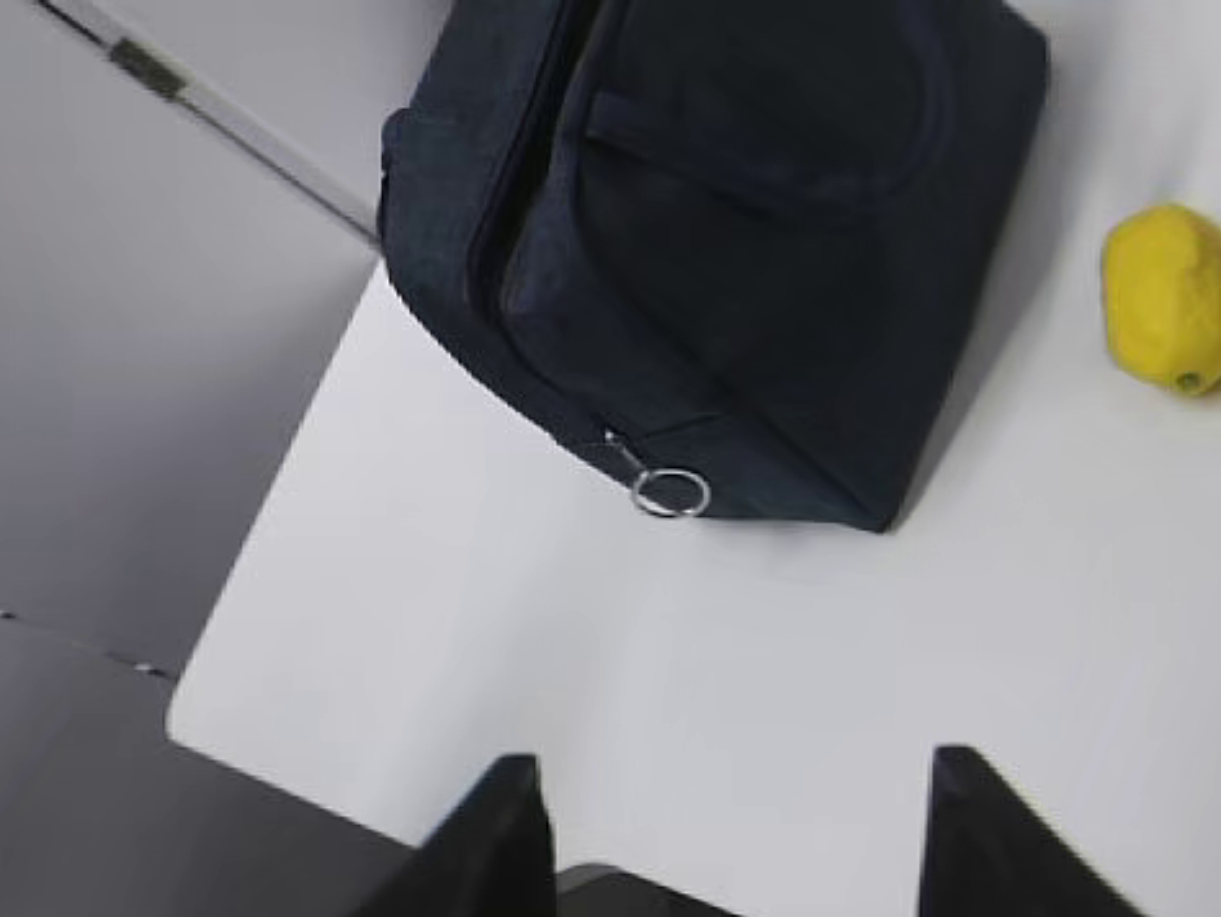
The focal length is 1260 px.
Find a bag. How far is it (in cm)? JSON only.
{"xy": [694, 225], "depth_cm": 39.9}
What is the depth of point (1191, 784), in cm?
36.6
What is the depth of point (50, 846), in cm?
99.7
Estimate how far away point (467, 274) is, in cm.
41.3
